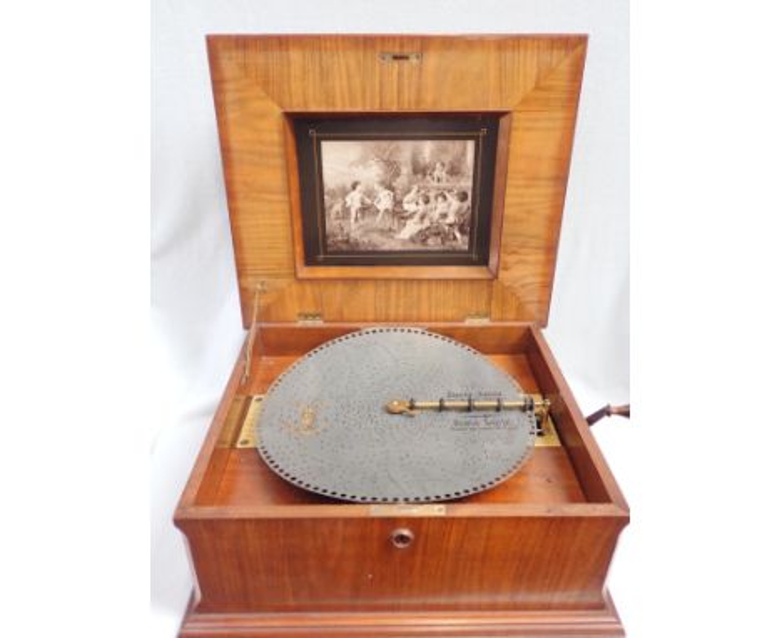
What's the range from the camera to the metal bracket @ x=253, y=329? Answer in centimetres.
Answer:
137
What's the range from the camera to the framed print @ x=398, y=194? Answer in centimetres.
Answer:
137
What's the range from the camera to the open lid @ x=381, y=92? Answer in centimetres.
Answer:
126
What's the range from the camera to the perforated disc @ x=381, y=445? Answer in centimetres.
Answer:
119
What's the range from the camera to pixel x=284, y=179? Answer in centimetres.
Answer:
132
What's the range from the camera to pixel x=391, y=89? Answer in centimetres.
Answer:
126
